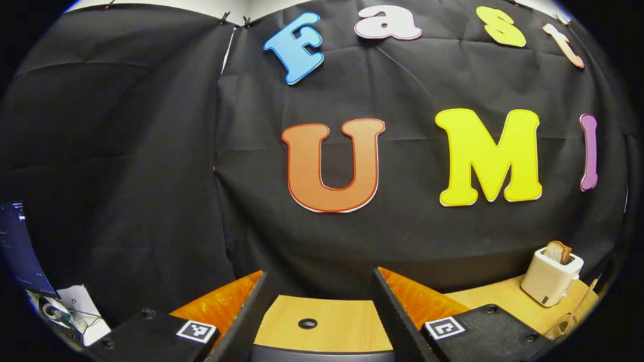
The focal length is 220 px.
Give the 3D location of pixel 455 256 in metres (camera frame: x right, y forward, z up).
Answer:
(0.376, 0.495, -0.241)

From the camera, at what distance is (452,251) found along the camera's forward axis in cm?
49.7

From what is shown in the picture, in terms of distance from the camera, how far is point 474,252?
0.47 meters

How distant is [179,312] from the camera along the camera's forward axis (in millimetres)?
71

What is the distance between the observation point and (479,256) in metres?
0.47

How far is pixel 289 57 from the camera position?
0.66 metres

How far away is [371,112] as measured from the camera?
0.57 meters

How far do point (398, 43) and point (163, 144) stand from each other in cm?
83.3

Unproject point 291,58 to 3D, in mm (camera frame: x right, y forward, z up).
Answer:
(-108, 653, 493)

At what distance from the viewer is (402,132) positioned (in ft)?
1.77

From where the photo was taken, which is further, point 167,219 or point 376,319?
point 167,219

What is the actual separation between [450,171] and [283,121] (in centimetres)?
52.5

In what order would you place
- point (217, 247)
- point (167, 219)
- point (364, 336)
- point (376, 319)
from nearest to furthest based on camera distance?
point (364, 336)
point (376, 319)
point (167, 219)
point (217, 247)

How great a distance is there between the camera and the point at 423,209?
1.727 ft

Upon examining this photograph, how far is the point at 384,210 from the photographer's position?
22.03 inches

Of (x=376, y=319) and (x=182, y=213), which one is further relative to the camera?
(x=182, y=213)

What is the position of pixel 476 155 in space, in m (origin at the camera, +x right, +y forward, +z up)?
(0.403, 0.460, 0.076)

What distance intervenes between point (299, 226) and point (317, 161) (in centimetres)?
22.3

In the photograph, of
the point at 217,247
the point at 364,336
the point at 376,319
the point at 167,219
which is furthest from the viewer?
the point at 217,247

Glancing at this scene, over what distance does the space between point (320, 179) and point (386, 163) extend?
0.19 m

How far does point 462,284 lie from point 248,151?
2.800ft

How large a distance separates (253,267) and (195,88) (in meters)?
0.79

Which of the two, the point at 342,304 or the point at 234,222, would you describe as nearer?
the point at 342,304
